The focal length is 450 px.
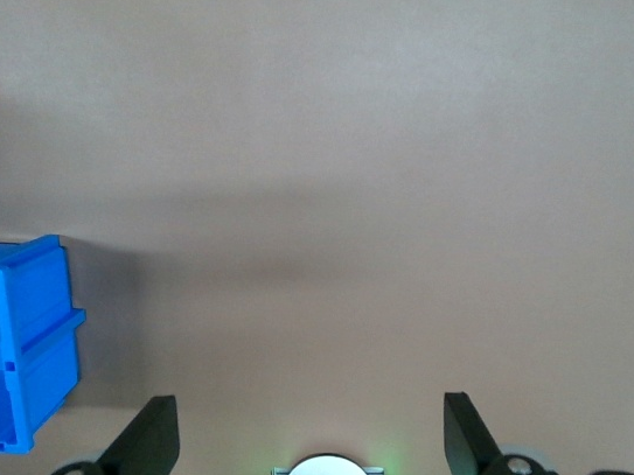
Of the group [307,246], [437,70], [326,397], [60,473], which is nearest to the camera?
[60,473]

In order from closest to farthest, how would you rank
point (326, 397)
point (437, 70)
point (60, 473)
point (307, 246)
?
point (60, 473) < point (437, 70) < point (307, 246) < point (326, 397)

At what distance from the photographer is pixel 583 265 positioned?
63.0cm

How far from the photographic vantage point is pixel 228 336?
0.699 metres

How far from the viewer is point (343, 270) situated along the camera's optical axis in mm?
658

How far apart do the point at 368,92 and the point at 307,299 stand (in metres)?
0.305

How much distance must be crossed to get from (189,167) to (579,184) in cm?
54.1

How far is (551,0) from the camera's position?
54.9cm

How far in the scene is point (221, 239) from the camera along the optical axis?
0.660 metres

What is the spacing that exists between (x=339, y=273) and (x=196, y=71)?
0.337m

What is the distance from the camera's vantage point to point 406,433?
0.721m

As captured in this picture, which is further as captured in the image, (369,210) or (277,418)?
(277,418)

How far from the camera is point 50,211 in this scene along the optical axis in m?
0.667

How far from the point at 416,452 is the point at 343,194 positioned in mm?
442

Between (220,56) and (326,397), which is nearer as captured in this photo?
(220,56)

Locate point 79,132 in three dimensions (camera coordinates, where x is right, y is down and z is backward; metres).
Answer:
(-0.325, -0.145, -0.635)

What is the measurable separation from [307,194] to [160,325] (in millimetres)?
305

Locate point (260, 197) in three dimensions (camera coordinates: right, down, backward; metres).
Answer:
(-0.078, -0.056, -0.640)

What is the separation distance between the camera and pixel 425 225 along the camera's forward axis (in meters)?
0.633

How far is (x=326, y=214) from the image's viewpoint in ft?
2.096

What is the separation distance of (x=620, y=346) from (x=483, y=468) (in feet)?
2.288

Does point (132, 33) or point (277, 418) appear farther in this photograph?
point (277, 418)

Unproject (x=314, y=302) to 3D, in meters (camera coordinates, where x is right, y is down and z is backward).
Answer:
(-0.003, 0.097, -0.674)
